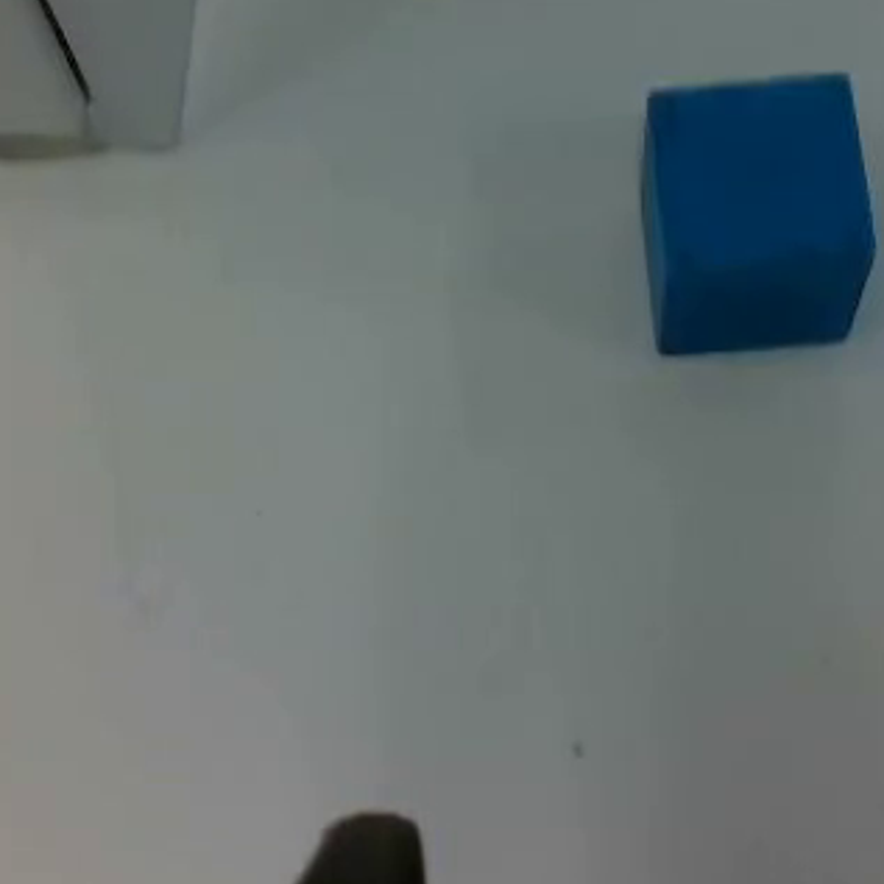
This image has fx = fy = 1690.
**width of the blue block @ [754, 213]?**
5 cm

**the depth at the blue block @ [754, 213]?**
40 cm

